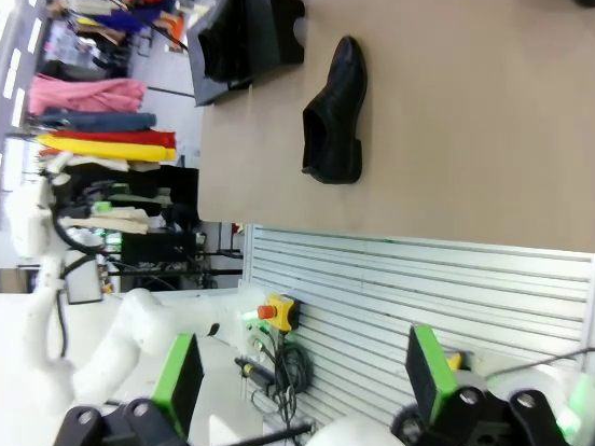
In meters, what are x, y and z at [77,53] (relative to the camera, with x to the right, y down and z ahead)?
(-3.104, -2.401, 4.566)

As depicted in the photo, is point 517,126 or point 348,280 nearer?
point 517,126

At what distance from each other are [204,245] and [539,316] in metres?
3.198

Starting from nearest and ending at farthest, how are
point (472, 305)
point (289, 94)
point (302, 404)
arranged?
point (472, 305)
point (289, 94)
point (302, 404)

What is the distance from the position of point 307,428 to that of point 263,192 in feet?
1.771

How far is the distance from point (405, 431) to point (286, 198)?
1.793 feet

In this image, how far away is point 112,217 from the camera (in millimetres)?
1999

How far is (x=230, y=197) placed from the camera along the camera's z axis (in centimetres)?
105.2

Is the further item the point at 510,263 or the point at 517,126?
the point at 510,263

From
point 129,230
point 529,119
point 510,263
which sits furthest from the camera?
point 129,230

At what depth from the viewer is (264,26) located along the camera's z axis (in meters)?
0.776

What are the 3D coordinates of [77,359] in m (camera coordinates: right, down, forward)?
(-0.717, 0.442, 1.085)

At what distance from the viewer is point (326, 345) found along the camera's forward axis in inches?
36.83

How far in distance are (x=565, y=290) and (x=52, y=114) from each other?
89.79 inches

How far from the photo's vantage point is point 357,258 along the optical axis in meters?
0.855

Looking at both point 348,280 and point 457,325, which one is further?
point 348,280

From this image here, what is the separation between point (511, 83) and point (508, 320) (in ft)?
1.215

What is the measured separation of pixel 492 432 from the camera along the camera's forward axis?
88 mm

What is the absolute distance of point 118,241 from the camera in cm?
310.5

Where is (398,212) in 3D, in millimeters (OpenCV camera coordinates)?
(158, -16, 602)

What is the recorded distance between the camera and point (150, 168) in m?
2.114

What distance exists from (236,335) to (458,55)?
0.888 meters

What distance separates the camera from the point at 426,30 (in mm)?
546
